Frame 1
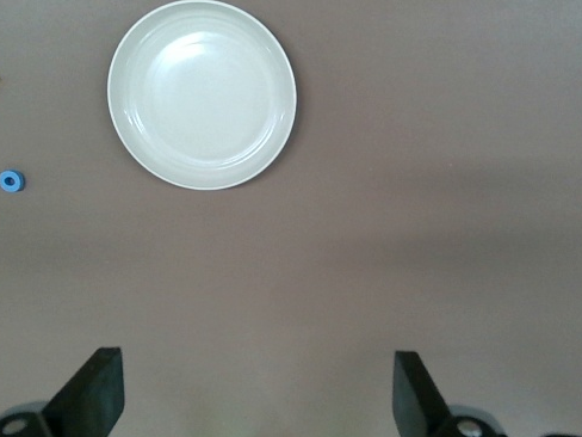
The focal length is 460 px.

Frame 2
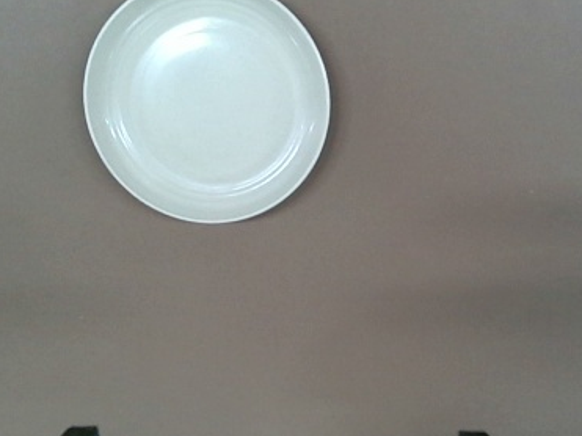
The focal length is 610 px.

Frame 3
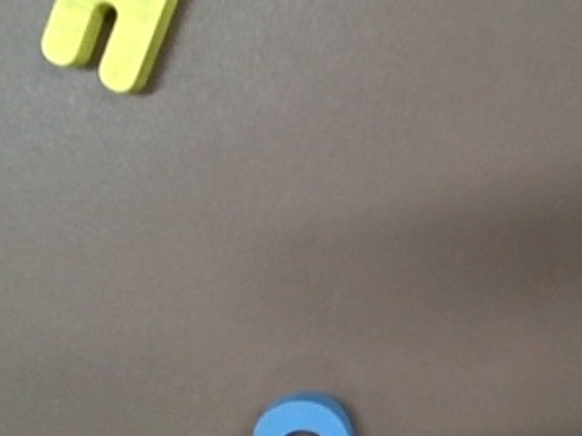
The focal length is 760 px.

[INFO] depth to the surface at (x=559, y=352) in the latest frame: 17.4 cm
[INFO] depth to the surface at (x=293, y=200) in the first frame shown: 54.5 cm
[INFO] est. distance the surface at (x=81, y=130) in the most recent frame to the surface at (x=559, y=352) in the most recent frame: 12.6 cm
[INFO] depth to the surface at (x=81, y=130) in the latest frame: 18.9 cm
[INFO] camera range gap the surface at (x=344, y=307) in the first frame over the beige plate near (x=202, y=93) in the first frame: 9.2 cm
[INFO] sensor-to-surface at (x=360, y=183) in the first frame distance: 53.9 cm
